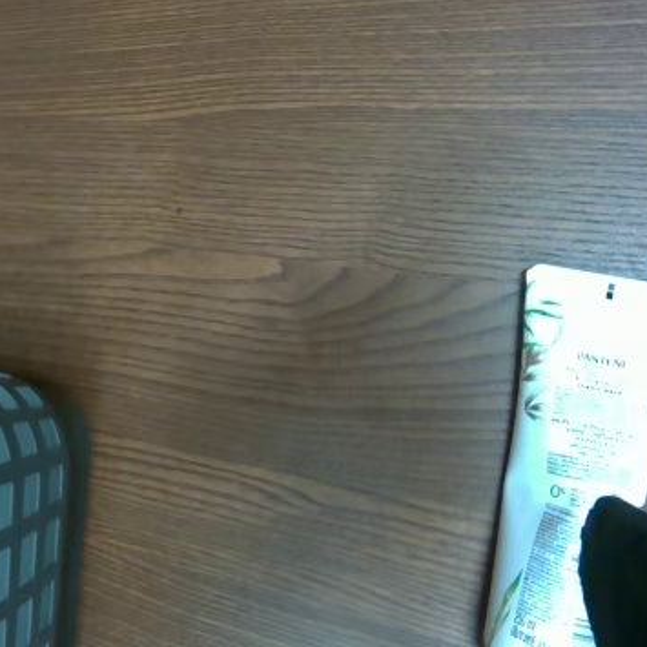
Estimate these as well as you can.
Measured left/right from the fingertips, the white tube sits 165 millimeters to the right.
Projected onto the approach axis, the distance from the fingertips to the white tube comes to 179 millimeters.
